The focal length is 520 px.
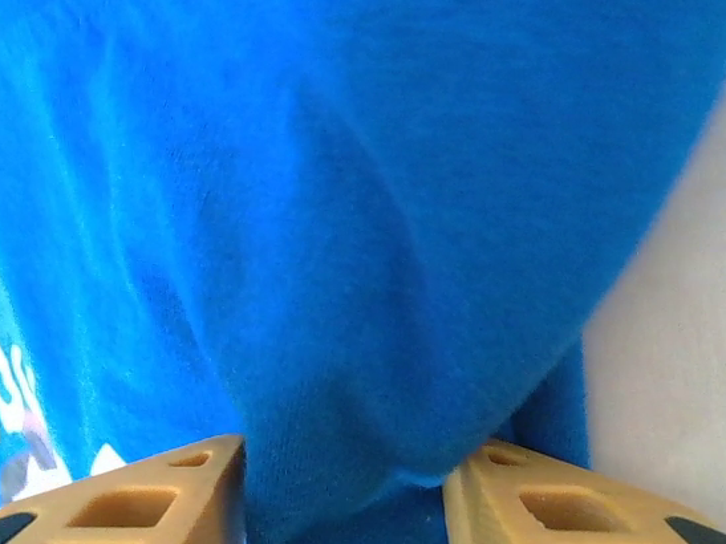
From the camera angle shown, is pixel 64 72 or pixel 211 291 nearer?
pixel 211 291

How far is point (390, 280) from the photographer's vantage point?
0.268 ft

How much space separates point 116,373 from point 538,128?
0.355ft

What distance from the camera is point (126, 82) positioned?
0.338 feet

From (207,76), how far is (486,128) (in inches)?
1.99

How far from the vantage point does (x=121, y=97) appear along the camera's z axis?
0.10m

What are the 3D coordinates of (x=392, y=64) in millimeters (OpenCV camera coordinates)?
(4, -30, 77)

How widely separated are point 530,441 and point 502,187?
0.04 meters

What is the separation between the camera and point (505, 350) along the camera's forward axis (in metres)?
0.08

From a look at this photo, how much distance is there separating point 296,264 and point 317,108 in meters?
0.03

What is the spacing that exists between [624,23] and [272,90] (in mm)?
51

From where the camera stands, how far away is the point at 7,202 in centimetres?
14.0

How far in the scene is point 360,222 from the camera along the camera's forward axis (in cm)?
8.1

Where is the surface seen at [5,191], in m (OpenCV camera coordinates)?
(-0.098, -0.022, 0.139)

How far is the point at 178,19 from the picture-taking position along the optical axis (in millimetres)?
95

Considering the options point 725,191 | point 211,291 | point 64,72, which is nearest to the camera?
point 725,191

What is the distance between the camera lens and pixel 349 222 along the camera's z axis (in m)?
0.08

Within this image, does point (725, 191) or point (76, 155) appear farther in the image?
point (76, 155)

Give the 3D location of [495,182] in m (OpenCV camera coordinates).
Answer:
(0.019, -0.013, 0.075)

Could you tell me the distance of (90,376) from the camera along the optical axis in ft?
0.43

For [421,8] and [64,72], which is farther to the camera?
[64,72]

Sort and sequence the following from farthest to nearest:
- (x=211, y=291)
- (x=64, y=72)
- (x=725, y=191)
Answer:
(x=64, y=72) → (x=211, y=291) → (x=725, y=191)
